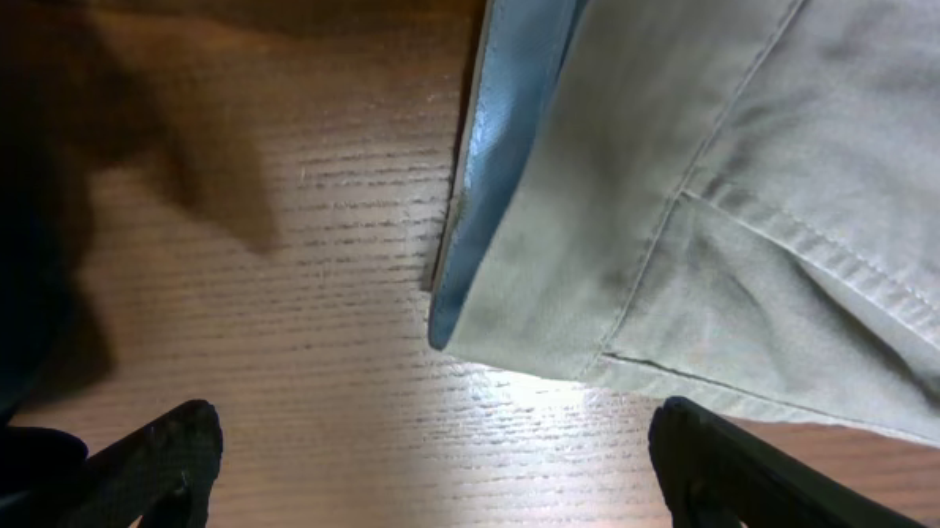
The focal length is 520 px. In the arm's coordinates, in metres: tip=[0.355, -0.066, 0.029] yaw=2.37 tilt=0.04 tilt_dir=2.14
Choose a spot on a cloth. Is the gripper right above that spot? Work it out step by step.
Cloth: pixel (710, 267)
Spot straight below the gripper: (429, 313)
Error right in the picture ~ 0.067 m
Error up in the picture ~ 0.015 m
Picture right, in the arm's axes = (cos(yaw), sin(yaw)) = (cos(2.37), sin(2.37)) = (-0.717, 0.697)
Picture up, in the arm's axes = (-sin(yaw), cos(yaw)) = (-0.697, -0.717)
Move = error right * picture right + error up * picture up = 0.067 * (-0.717, 0.697) + 0.015 * (-0.697, -0.717) = (-0.058, 0.036) m
New position = tip + move = (0.355, -0.066) + (-0.058, 0.036) = (0.297, -0.030) m
Length of the move = sqrt((-0.058)**2 + 0.036**2) = 0.068 m
Lined up (within 0.02 m)? 0.068 >= 0.02, so no
